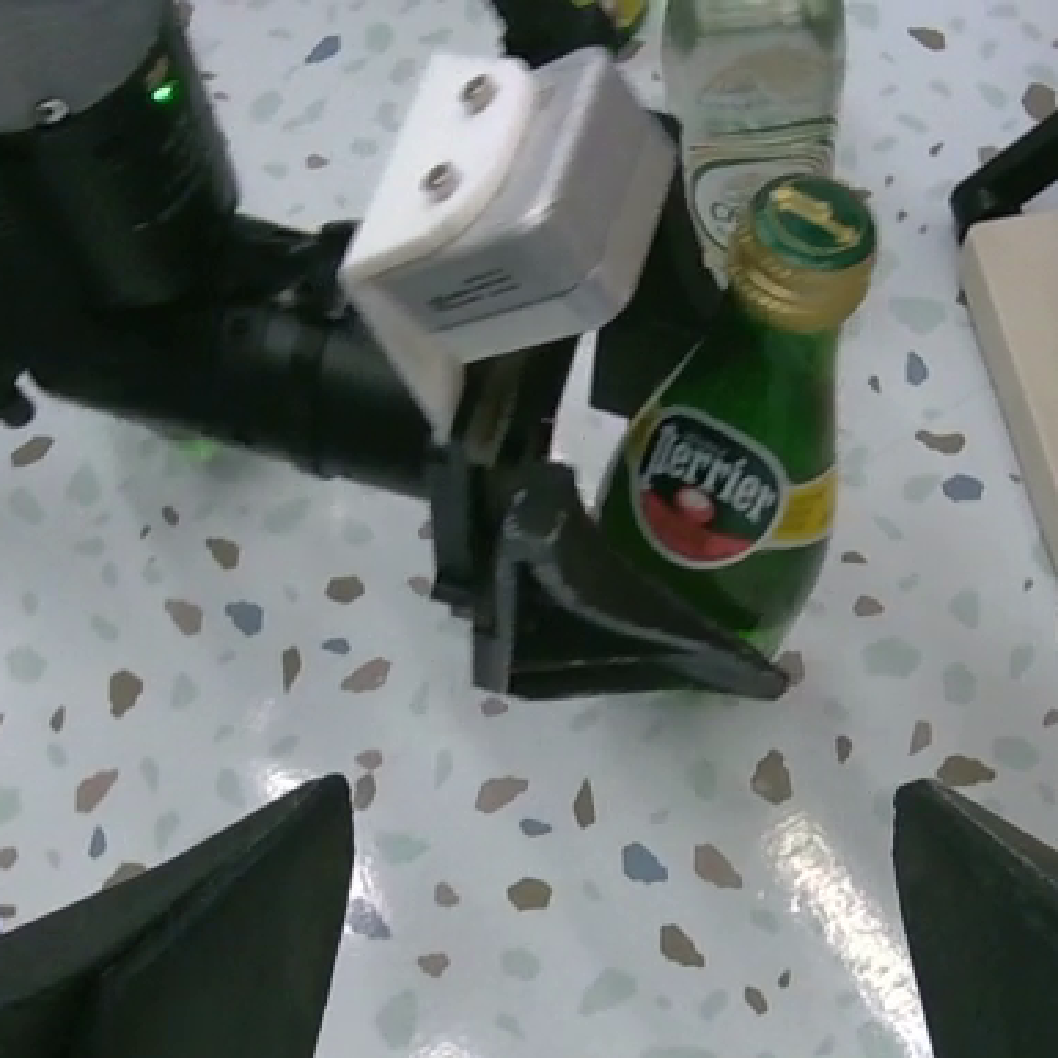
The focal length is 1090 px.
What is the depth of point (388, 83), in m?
0.520
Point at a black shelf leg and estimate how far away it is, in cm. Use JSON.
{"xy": [1007, 171], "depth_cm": 43.1}
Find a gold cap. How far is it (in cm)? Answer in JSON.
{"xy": [806, 234], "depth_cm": 20.5}
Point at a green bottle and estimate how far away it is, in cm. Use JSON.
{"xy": [721, 493], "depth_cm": 25.5}
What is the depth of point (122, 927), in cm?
9.3
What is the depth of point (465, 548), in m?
0.270
